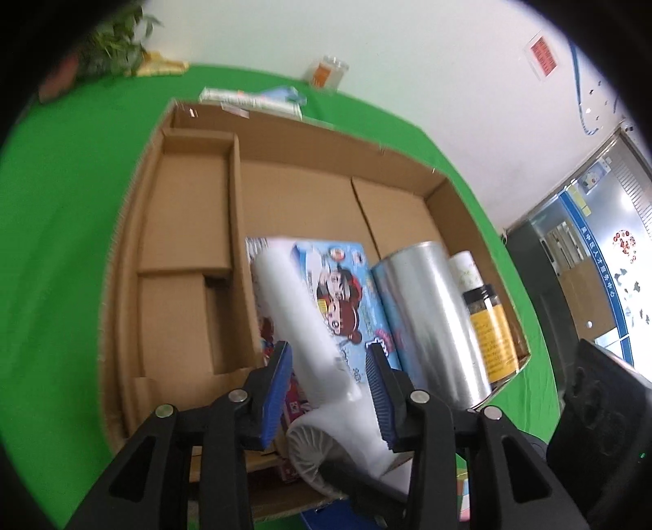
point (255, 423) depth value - 7 cm
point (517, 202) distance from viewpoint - 162 cm
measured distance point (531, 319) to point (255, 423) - 76 cm
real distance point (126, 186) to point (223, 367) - 24 cm
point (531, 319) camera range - 53 cm
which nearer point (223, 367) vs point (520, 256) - point (223, 367)
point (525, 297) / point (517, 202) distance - 167 cm
